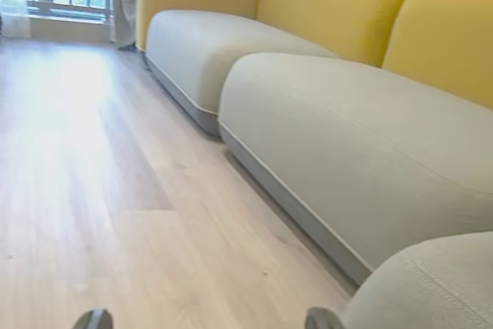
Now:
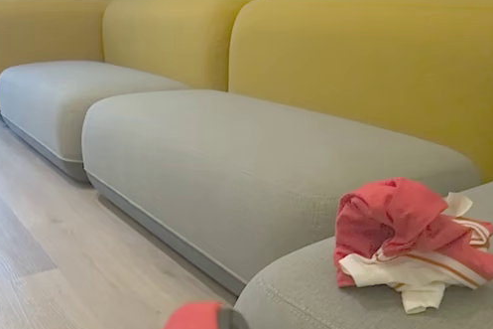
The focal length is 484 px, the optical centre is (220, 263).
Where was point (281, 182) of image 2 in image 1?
[433, 166]
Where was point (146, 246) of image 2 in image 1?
[261, 208]
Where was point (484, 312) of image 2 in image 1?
out of view
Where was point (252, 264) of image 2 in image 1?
[381, 246]
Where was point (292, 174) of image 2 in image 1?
[447, 160]
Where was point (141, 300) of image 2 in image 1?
[249, 258]
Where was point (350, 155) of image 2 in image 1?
out of view
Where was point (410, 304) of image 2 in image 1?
out of view
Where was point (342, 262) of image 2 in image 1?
out of view
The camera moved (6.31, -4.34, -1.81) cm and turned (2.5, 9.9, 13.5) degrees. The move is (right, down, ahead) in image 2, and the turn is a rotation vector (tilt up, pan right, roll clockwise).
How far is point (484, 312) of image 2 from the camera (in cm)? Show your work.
Same point in image 1: out of view, so can't triangulate
Estimated depth ~ 47.5 cm
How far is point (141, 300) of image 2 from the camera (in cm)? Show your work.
Same point in image 1: (249, 258)
Lens distortion: small
With the camera's turn undone = (249, 258) rotated by (-2.5, -9.9, -13.5) degrees = (166, 282)
Shift in x = 166 - 141 = 25 px
Pixels from centre = 166 - 220 = -54 px
Depth = (focal length * move right - pixels from centre * move ahead) / shift = (484 * 6.31 - (-54) * (-1.81)) / 25 = (3054.04 - 97.74) / 25 = 2956.3 / 25 = 118.3 cm
